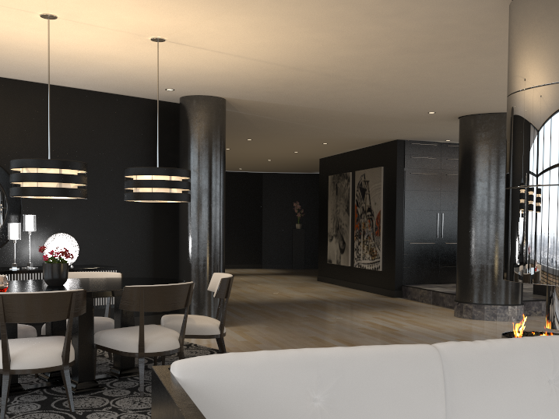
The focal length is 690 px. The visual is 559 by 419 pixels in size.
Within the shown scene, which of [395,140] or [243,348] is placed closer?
[243,348]

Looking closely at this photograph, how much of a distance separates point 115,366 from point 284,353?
3517mm

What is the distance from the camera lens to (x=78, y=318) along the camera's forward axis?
4.93 metres

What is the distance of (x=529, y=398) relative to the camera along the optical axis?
2506mm

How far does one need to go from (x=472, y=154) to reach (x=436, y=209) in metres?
2.99

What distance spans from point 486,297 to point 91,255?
504cm

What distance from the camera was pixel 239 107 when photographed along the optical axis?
352 inches

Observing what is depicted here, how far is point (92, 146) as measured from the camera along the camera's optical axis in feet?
26.0

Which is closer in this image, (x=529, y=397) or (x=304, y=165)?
(x=529, y=397)

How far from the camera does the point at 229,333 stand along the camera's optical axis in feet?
25.4

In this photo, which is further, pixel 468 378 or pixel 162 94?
pixel 162 94

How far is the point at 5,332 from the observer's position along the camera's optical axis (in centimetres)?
423

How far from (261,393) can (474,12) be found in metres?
3.61

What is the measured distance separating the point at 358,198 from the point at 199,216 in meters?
5.74

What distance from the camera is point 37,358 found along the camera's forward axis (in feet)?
14.2

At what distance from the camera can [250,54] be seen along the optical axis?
617 centimetres

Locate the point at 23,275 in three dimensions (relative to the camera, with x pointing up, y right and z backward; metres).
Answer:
(-0.65, -2.51, -6.79)

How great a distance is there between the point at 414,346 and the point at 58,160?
3.29 m

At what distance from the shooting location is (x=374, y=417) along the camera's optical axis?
231cm

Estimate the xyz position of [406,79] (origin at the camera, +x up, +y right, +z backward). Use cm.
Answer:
(132, 130, -707)

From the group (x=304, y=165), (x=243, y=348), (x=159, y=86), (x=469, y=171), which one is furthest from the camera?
(x=304, y=165)

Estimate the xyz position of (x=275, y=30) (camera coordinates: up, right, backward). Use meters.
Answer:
(1.38, -0.02, -5.42)

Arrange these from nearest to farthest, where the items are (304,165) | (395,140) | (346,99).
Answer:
1. (346,99)
2. (395,140)
3. (304,165)
